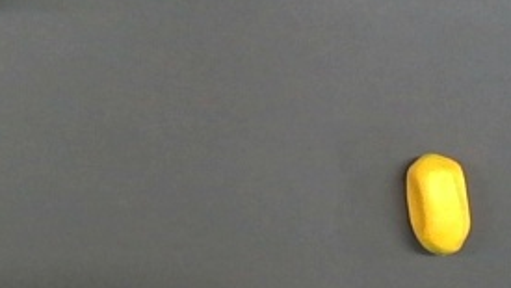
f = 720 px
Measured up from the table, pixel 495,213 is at 0 mm.
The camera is 591 mm above the table.
